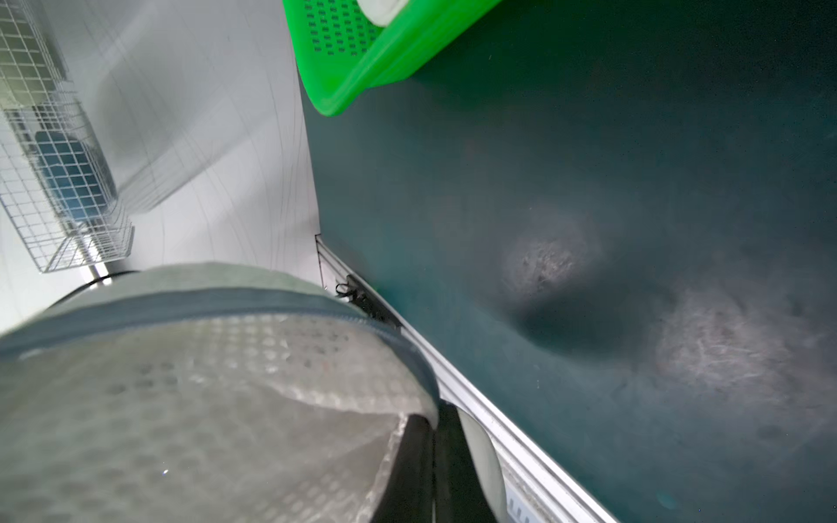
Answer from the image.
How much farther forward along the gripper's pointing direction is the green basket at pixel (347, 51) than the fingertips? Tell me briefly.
It's 30.6 centimeters.
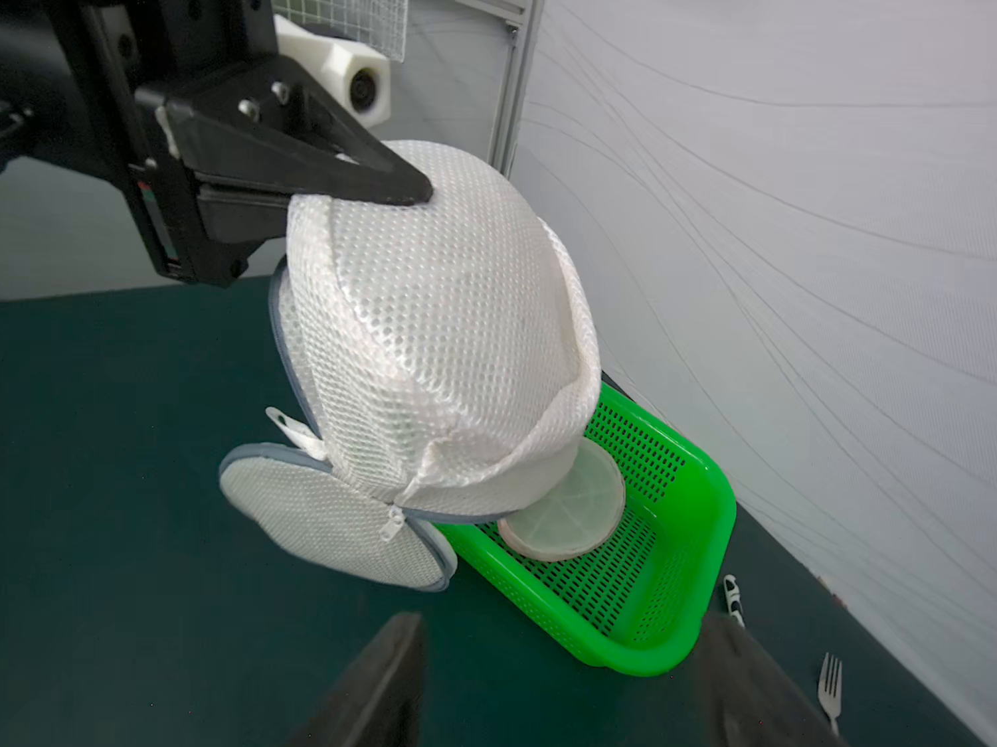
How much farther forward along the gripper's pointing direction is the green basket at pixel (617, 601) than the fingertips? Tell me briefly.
It's 26.6 centimeters.
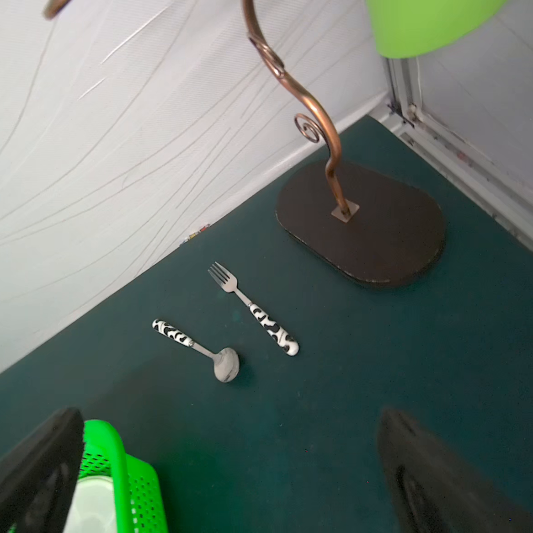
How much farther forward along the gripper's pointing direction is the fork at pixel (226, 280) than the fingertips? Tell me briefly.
It's 33.0 centimeters.
